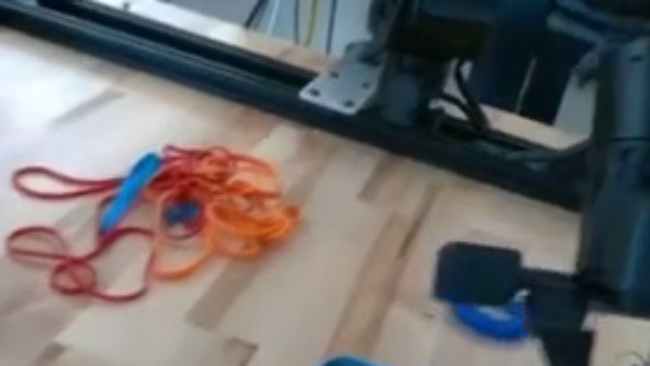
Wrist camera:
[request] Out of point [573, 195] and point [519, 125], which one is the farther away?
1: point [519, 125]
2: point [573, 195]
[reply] 1
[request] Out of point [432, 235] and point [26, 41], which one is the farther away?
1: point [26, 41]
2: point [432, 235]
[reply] 1
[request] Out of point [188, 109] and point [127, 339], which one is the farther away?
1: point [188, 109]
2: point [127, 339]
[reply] 1
